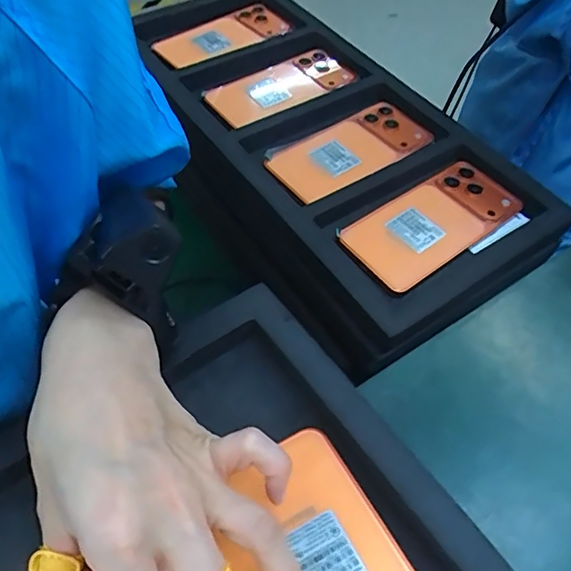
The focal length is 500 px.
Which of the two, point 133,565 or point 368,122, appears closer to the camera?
point 133,565

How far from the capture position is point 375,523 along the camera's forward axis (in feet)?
0.776

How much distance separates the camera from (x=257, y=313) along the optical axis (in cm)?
30.4

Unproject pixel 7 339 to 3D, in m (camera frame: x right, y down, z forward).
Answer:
(-0.129, 0.025, 0.232)

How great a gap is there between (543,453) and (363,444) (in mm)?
117

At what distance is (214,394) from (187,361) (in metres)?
0.026

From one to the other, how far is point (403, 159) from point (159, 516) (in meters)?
0.375

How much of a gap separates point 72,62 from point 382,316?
24.7 centimetres

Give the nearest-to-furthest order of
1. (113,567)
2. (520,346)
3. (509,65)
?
(113,567) < (520,346) < (509,65)

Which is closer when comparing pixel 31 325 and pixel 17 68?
pixel 17 68

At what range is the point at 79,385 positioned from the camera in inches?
8.34

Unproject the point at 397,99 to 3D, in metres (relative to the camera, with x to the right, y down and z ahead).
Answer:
(0.114, -0.189, 0.507)

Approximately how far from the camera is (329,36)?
55.7 cm

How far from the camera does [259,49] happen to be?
56.4 centimetres

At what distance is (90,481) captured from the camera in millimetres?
191

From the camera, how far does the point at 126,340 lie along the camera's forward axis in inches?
9.23

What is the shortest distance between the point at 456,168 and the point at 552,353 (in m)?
0.209

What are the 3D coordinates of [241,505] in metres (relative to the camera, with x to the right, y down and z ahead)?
(-0.018, 0.090, 0.204)

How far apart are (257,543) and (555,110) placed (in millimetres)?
572

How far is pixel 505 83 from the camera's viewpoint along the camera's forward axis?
2.066 feet

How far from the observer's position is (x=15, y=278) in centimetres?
22.2

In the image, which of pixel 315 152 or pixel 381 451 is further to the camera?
pixel 315 152

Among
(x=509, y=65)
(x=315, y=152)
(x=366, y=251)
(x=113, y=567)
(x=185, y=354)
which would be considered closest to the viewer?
(x=113, y=567)
